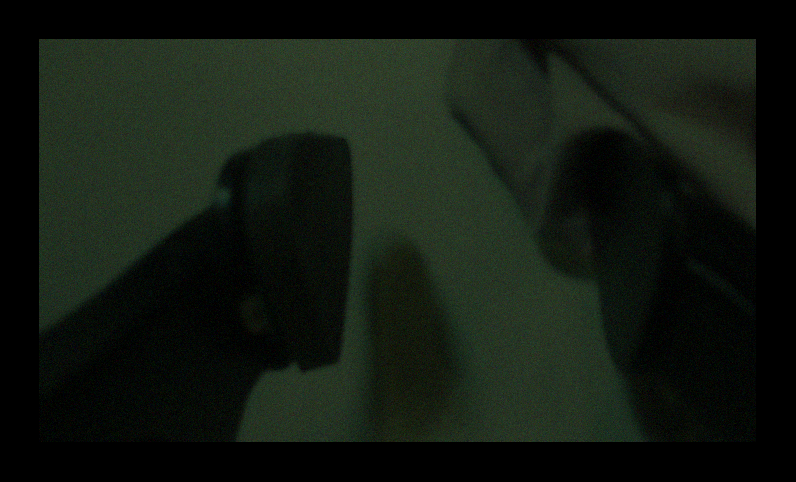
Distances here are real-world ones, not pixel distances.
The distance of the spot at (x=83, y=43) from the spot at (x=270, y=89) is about 1.9 inches.
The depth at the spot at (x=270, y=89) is 5.3 inches.
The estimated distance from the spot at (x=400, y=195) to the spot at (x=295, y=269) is 1.9 inches.
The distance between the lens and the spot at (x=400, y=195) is 5.1 inches.
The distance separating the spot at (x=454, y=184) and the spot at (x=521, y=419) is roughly 2.1 inches.
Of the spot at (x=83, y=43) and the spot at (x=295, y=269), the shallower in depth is the spot at (x=295, y=269).
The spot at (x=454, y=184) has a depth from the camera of 5.0 inches.
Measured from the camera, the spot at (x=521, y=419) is 4.8 inches away.
